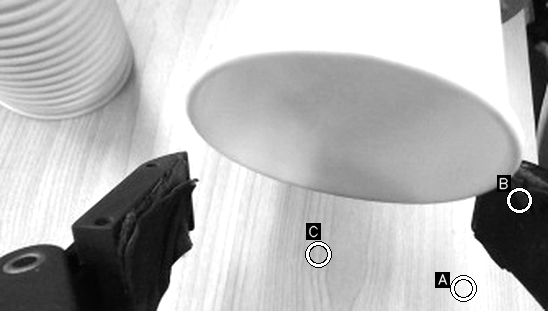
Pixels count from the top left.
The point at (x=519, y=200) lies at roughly 7.9 centimetres from the camera.
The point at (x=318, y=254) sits 18.1 centimetres from the camera.
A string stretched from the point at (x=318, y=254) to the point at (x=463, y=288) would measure 8.4 centimetres.
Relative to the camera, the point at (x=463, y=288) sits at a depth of 18.6 centimetres.
